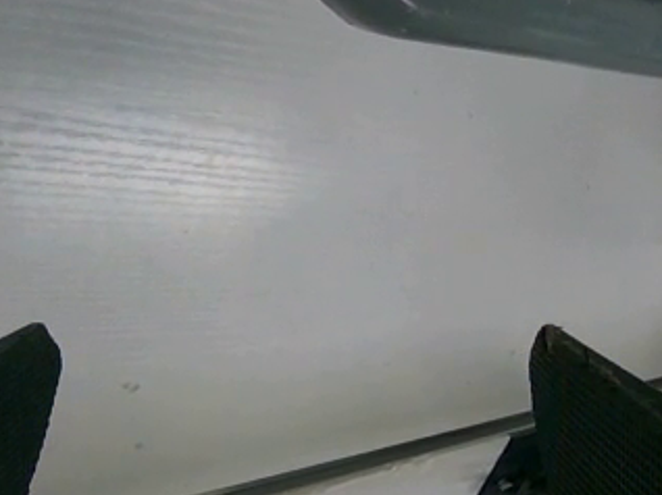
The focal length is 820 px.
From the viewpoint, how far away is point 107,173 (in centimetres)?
29.5

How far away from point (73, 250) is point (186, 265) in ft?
0.17

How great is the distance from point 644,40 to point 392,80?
17.6 centimetres

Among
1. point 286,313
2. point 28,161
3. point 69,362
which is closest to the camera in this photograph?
point 28,161

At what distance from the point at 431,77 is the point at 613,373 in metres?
0.27

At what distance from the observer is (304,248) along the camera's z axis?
38.2 cm

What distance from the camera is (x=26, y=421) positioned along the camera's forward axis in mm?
133

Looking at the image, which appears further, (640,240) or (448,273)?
(640,240)

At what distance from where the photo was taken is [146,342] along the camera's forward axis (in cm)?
35.2

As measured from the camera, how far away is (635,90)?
484mm

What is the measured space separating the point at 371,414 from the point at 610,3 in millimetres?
362

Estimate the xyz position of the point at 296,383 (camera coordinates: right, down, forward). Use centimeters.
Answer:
(-1.8, 7.3, 43.6)

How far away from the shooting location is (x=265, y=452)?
45.4cm

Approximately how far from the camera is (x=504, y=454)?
0.64 meters

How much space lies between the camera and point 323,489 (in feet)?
1.64

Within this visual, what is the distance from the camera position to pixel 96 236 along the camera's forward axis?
307 mm

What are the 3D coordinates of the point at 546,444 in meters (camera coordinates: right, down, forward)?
(0.035, 0.032, 0.134)

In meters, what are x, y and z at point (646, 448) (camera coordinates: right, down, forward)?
(0.036, 0.023, 0.093)

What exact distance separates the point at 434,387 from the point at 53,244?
0.30m

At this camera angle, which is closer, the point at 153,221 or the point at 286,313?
the point at 153,221

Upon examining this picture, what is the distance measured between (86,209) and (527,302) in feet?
1.10

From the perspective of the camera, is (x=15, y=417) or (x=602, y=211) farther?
(x=602, y=211)

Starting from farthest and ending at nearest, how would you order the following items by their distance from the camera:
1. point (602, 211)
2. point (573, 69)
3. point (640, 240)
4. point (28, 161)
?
point (640, 240) → point (602, 211) → point (573, 69) → point (28, 161)
